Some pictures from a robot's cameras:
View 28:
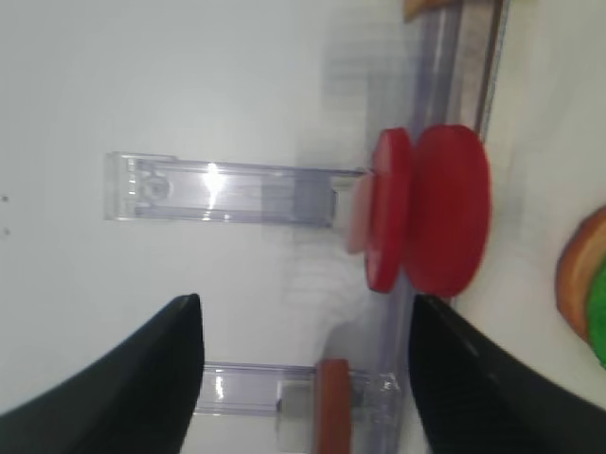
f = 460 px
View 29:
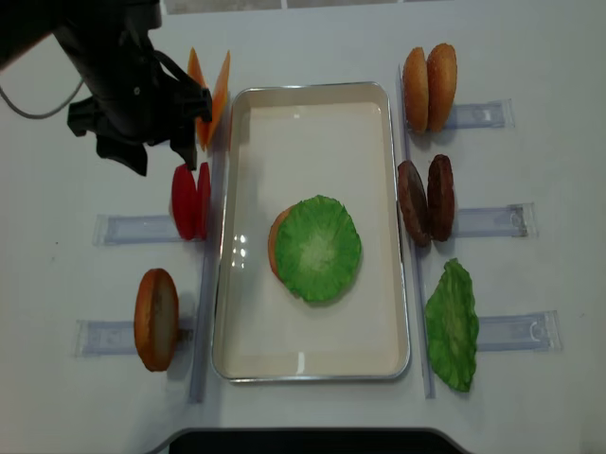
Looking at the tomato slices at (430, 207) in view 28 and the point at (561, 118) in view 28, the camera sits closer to the tomato slices at (430, 207) in view 28.
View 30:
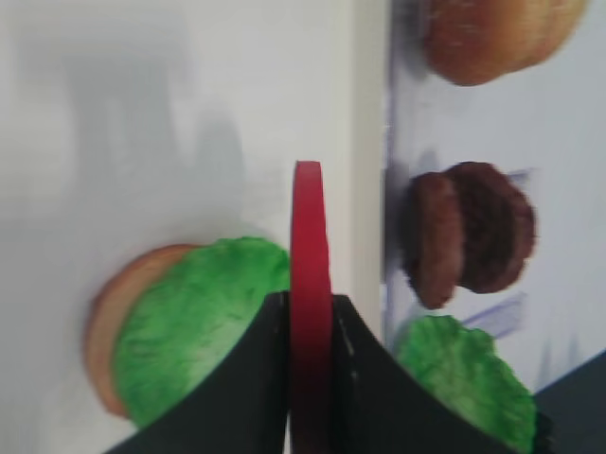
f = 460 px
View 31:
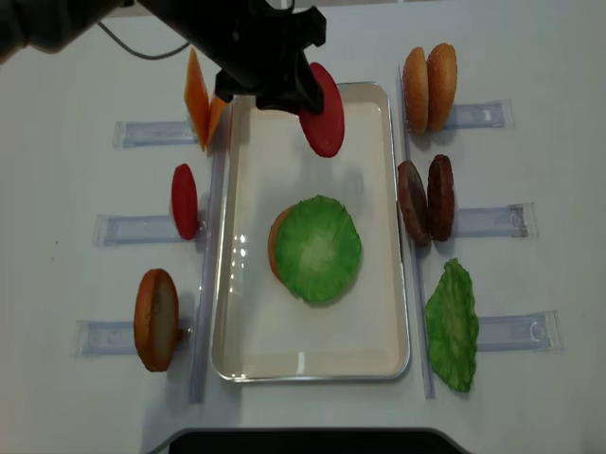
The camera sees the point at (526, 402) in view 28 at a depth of 71 millimeters.
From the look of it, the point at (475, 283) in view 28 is 282 millimeters from the camera.
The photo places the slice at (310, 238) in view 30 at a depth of 102 millimeters.
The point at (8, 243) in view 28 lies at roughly 281 millimeters from the camera.
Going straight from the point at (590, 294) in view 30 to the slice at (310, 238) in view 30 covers 502 millimeters.
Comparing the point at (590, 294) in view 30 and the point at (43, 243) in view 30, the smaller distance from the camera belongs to the point at (43, 243) in view 30.
